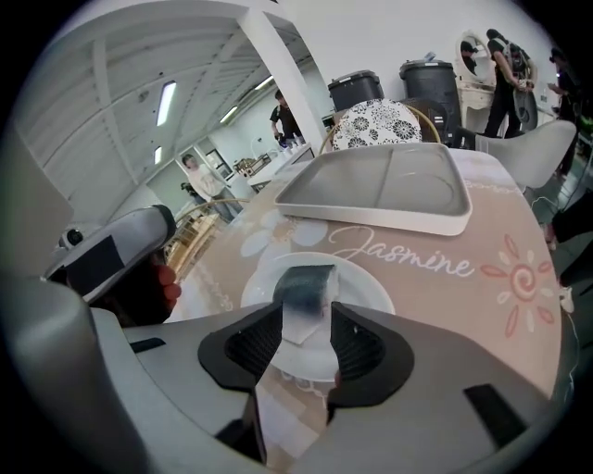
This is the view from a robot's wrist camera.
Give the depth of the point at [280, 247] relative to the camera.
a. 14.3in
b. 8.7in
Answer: b
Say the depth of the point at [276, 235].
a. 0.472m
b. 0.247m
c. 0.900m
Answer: b
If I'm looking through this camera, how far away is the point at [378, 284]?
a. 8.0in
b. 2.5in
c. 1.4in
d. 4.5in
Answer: d
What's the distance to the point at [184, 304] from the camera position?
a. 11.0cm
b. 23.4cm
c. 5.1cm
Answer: b
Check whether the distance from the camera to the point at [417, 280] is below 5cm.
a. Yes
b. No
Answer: b
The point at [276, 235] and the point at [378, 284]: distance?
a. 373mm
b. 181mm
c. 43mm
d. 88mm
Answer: b
